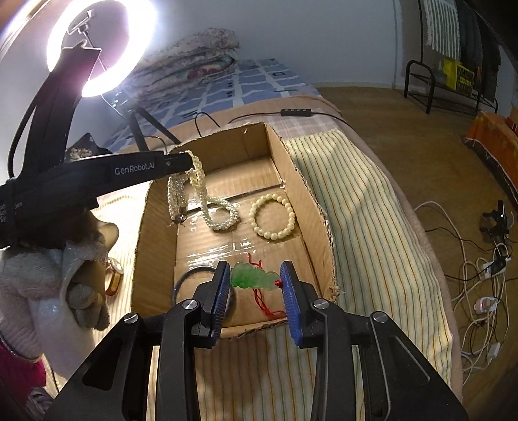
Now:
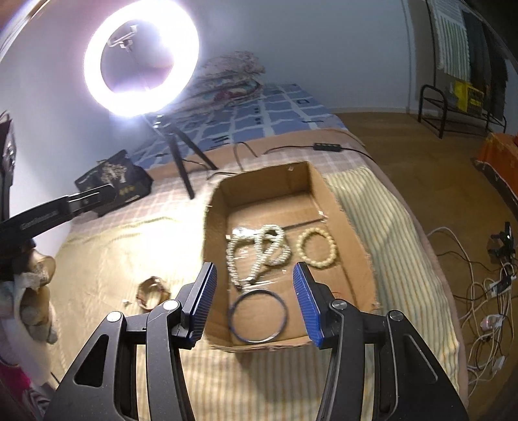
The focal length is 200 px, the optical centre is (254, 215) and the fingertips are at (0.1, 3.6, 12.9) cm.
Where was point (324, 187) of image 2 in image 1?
[283, 150]
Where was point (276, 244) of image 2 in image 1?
[226, 214]
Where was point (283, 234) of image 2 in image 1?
[236, 202]
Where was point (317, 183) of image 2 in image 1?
[275, 146]
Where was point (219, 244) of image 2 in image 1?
[164, 217]
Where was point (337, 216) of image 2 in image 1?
[296, 182]
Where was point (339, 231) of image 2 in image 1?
[298, 199]
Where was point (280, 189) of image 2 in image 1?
[236, 156]
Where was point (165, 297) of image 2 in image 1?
[117, 278]
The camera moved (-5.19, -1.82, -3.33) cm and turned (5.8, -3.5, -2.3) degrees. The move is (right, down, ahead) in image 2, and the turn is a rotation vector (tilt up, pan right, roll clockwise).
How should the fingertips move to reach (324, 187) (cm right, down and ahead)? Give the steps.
Match in image 1: (283, 150)
Lens distortion: too large to triangulate
Depth by eye ≈ 27.3 cm
Right of the camera ≈ 10.1 cm
Down from the camera ≈ -4.0 cm
From the fingertips = (right, down, depth) - fingertips = (10.1, -4.0, 27.3) - (0.1, 3.6, 12.9) = (10.0, -7.6, 14.4) cm
Between the fingers? no
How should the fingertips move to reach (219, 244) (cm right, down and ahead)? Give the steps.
Match in image 1: (164, 217)
Lens distortion: too large to triangulate
Depth by eye ≈ 28.1 cm
Right of the camera ≈ -5.1 cm
Down from the camera ≈ 4.2 cm
From the fingertips = (right, down, depth) - fingertips = (-5.1, 4.2, 28.1) - (0.1, 3.6, 12.9) = (-5.2, 0.6, 15.2) cm
Between the fingers? no
